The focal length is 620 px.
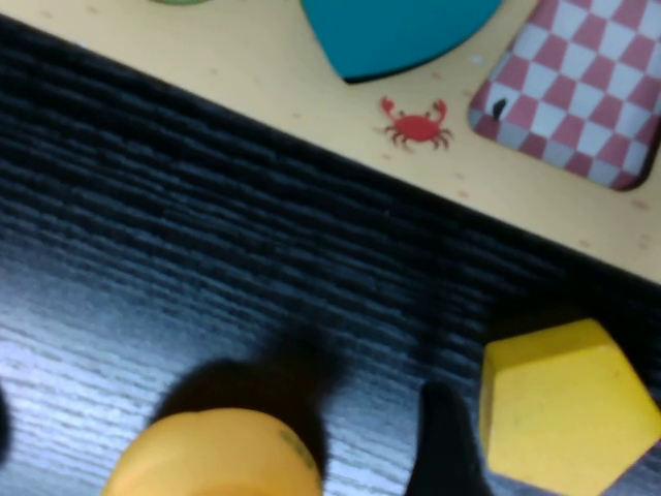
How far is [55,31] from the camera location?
0.344 ft

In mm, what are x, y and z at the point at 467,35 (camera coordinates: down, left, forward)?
(-33, -22, 93)

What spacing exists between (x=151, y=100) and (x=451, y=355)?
7.4cm

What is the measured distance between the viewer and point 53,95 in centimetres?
11.1

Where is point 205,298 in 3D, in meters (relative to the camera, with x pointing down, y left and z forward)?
(0.008, 0.023, 0.122)

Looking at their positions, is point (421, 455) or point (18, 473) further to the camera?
point (18, 473)

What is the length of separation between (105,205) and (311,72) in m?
0.046

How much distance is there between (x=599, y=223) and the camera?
0.107 meters

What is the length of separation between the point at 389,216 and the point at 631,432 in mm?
58

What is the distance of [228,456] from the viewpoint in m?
0.115

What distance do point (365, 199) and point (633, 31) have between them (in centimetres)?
5.1

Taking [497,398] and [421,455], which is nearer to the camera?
[421,455]

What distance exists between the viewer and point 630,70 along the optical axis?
10.2 centimetres

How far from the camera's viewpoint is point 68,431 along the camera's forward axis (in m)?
0.134

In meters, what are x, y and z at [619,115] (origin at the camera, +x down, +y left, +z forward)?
(-0.023, -0.049, 0.105)

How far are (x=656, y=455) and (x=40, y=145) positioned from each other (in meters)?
0.133

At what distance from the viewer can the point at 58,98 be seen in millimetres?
112

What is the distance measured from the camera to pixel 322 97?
0.340 feet

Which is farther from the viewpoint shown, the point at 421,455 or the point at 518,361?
the point at 518,361

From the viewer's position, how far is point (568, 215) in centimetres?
10.7

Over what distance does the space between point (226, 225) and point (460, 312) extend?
47 millimetres
